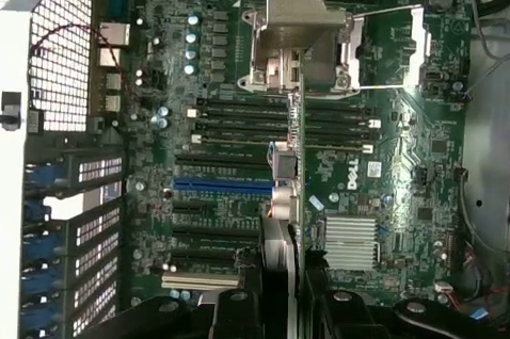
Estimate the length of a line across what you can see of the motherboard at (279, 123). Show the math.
Real span: about 29.6 cm
Edges: (114, 122), (464, 126)
Span in the image = sqrt((464 - 114)^2 + (126 - 122)^2) = 350 px
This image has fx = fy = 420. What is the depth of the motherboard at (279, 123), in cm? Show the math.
Distance = focal length * real span / span in the image = 420 * 29.6 / 350 = 35.5 cm
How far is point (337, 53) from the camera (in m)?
0.350
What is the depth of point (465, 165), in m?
0.368
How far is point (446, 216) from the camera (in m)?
0.356
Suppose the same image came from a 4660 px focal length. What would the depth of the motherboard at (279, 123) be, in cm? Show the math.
Distance = focal length * real span / span in the image = 4660 * 29.6 / 350 = 394.1 cm
